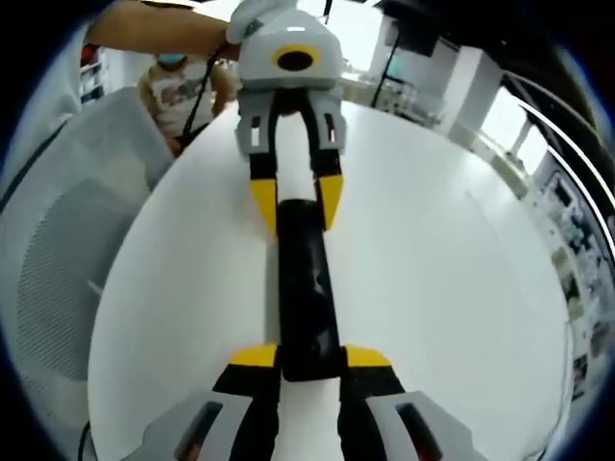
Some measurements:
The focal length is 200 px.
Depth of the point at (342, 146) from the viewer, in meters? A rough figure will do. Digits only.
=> 0.15
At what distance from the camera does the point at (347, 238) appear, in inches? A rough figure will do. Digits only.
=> 8
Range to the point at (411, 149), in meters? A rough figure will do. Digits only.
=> 0.41
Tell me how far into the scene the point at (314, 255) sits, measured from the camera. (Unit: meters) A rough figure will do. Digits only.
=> 0.14
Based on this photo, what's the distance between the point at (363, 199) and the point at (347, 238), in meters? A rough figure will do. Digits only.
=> 0.07
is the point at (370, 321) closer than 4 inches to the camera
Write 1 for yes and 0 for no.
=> 0
